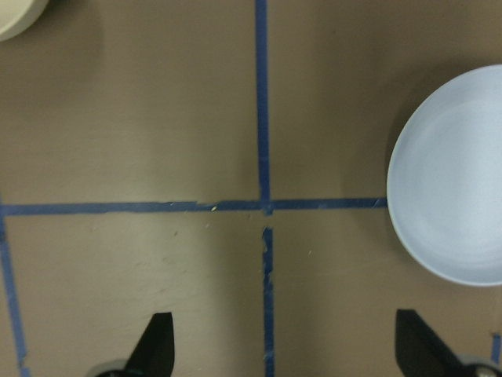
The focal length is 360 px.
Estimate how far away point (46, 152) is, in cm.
31.4
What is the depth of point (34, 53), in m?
0.298
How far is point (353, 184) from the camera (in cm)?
34.0
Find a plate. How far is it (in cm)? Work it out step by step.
Position in the image: (445, 166)
Edges: (444, 85), (444, 277)
Apparent span = 277 - 85 = 192 px
Physical span ≈ 17.1 cm
Depth = focal length × physical span / apparent span = 360 × 17.1 / 192 = 32.1 cm
